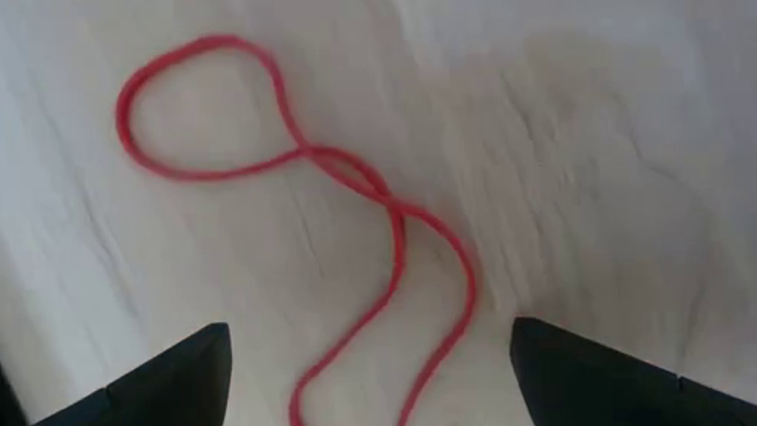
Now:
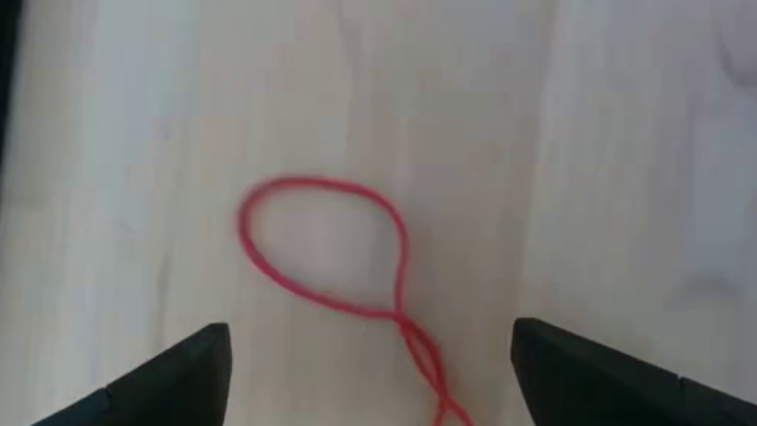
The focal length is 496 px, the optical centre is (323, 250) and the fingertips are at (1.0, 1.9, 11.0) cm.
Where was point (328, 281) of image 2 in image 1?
[230, 157]
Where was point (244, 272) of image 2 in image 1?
[155, 189]
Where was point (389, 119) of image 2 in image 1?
out of view
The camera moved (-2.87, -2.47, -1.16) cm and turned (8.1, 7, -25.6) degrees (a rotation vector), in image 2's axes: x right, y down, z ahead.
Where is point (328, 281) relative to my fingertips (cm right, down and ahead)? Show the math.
Same point in image 1: (230, 157)
Lens distortion: small
With the camera's turn undone = (230, 157) rotated by (-8.1, -7, 25.6) degrees = (205, 180)
Parallax in x = 205 - 328 = -123 px
Pixels from centre = 205 - 323 = -118 px
Depth = (focal length * move right - pixels from centre * move ahead) / parallax = (496 * (-2.87) - (-118) * (-1.16)) / (-123) = (-1423.52 - 136.88) / (-123) = -1560.4 / (-123) = 12.7 cm
Right of the camera = (x - centre x) * depth / focal length = (328 - 323) * 12.7 / 496 = 0.1 cm
Down from the camera = (y - centre y) * depth / focal length = (281 - 250) * 12.7 / 496 = 0.8 cm
Offset = (right, down, depth) - fingertips = (0.1, 0.8, 12.7) - (1.0, 1.9, 11.0) = (-0.9, -1.1, 1.7) cm
Would closing now pinch that exact spot? no
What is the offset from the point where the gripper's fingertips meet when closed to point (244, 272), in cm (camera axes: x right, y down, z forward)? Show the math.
Same point in image 1: (155, 189)
Lens distortion: small
With the camera's turn undone = (155, 189) rotated by (-8.1, -7, 25.6) degrees = (119, 174)
Parallax in x = 119 - 244 = -125 px
Pixels from centre = 119 - 323 = -204 px
Depth = (focal length * move right - pixels from centre * move ahead) / parallax = (496 * (-2.87) - (-204) * (-1.16)) / (-125) = (-1423.52 - 236.64) / (-125) = -1660.16 / (-125) = 13.3 cm
Right of the camera = (x - centre x) * depth / focal length = (244 - 323) * 13.3 / 496 = -2.1 cm
Down from the camera = (y - centre y) * depth / focal length = (272 - 250) * 13.3 / 496 = 0.6 cm
Offset = (right, down, depth) - fingertips = (-2.1, 0.6, 13.3) - (1.0, 1.9, 11.0) = (-3.1, -1.3, 2.3) cm
Would closing now pinch that exact spot? no
